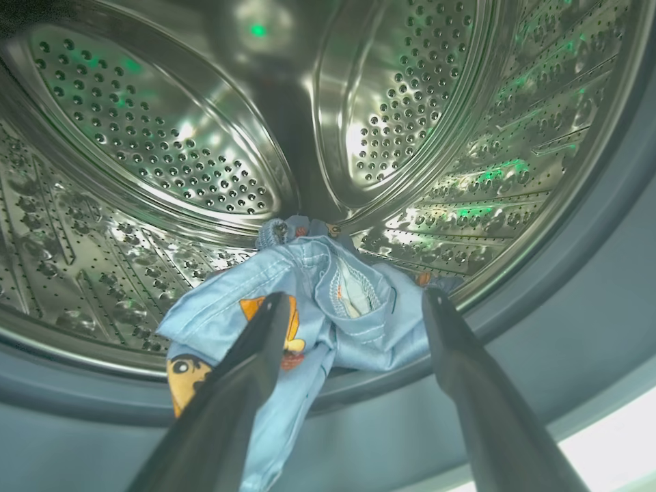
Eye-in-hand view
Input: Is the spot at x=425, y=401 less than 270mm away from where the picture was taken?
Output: yep
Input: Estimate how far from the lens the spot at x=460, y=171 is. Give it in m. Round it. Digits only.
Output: 0.40
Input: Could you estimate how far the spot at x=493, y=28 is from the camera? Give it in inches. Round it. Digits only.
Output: 13
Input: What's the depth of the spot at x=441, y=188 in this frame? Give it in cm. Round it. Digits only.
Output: 41
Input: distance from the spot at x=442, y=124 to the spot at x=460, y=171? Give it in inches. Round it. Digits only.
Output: 3
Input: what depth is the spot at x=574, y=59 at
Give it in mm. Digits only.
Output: 256
